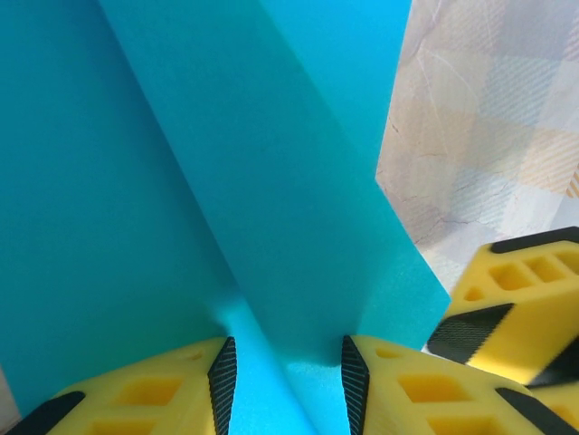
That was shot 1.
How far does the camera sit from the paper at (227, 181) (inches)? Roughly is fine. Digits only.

3

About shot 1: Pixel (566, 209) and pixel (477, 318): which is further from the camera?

pixel (566, 209)

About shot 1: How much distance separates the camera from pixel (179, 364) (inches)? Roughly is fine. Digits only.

3

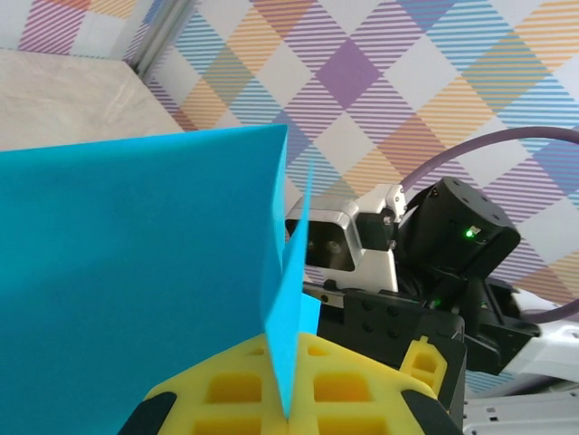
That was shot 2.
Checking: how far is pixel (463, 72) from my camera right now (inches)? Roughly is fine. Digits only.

23

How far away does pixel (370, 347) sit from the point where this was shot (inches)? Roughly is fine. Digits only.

9

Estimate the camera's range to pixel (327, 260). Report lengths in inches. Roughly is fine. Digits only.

9

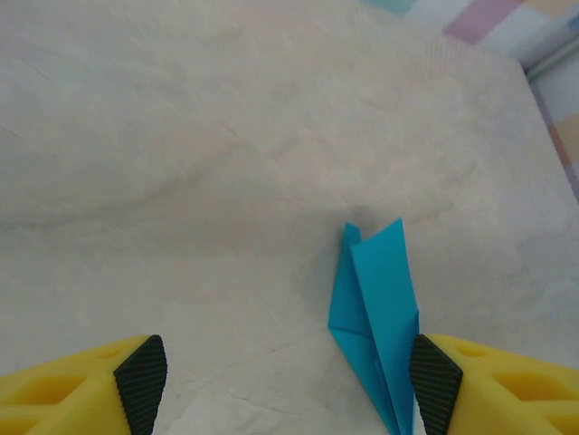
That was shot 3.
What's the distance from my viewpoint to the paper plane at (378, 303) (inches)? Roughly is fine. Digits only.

12

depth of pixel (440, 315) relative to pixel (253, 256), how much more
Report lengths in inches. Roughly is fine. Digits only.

3

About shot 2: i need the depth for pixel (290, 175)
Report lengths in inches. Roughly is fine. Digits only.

29

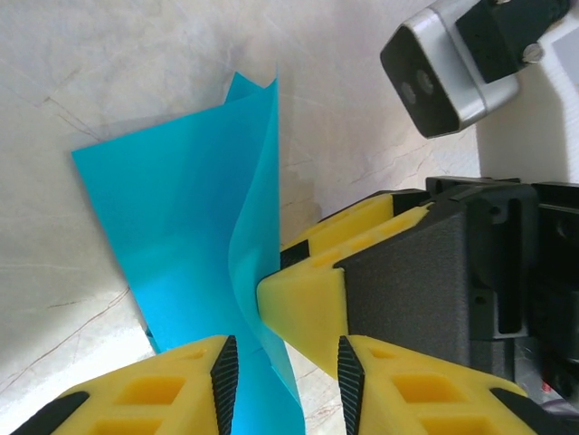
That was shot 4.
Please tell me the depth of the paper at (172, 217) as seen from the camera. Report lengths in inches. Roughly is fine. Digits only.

5

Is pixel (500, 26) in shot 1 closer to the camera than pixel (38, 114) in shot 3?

yes

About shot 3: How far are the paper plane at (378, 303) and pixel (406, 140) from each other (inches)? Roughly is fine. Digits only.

9

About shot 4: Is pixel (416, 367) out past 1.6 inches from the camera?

yes

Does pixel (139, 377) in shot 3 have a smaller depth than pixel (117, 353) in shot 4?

yes

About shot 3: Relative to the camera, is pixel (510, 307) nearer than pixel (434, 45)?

yes

